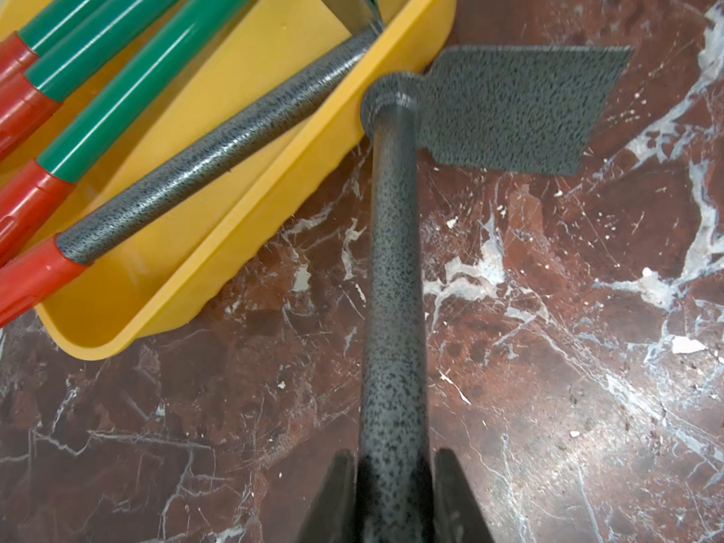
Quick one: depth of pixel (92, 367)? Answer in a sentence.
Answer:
Pixel (92, 367) lies at roughly 0.341 m from the camera.
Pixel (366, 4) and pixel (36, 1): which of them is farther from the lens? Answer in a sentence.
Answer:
Comparing pixel (36, 1) and pixel (366, 4), the more distant object is pixel (36, 1).
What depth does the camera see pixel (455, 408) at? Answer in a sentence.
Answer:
The depth of pixel (455, 408) is 0.218 m.
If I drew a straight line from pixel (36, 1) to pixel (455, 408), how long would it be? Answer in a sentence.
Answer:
The straight-line distance between pixel (36, 1) and pixel (455, 408) is 0.401 m.
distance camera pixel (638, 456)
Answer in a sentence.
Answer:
The distance between the lens and pixel (638, 456) is 0.179 m.
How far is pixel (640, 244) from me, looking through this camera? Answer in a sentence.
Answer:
The camera is separated from pixel (640, 244) by 0.182 m.
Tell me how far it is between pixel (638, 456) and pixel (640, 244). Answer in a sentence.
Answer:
The 3D distance between pixel (638, 456) and pixel (640, 244) comes to 0.117 m.
